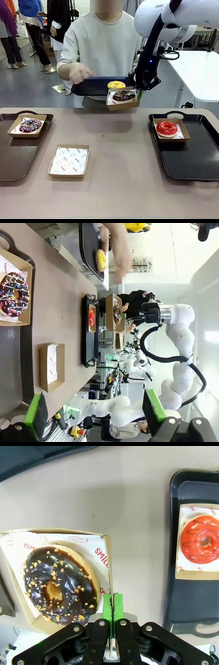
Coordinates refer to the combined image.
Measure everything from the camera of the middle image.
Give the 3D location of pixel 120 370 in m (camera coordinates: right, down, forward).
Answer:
(0.176, 0.616, 2.940)

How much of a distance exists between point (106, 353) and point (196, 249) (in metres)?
3.461

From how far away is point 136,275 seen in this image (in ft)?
14.531

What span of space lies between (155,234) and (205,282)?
1764 mm

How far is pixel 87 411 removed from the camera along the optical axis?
3.573 ft

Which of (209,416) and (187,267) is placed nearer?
(209,416)

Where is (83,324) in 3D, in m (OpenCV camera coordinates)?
(-0.132, -0.039, 0.918)

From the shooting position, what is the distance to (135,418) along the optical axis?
994 millimetres

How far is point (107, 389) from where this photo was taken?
9.273ft

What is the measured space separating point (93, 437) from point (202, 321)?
3638 mm

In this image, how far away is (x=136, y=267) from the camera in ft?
15.254

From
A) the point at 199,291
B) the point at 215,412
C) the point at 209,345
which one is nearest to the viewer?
the point at 215,412

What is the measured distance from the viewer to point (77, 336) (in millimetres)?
863

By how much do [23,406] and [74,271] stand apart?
2.085ft

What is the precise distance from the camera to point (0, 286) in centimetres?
29.4

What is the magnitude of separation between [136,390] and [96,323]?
6.826 ft

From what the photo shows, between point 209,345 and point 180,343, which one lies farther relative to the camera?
point 209,345

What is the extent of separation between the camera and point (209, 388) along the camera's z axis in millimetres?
3131

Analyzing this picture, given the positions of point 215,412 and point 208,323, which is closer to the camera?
point 215,412

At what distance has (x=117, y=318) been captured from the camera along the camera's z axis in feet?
2.418

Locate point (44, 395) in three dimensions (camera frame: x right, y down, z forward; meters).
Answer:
(-0.206, 0.202, 0.535)

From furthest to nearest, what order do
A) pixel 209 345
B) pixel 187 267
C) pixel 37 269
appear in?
pixel 187 267, pixel 209 345, pixel 37 269

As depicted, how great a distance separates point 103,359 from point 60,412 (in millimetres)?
1851
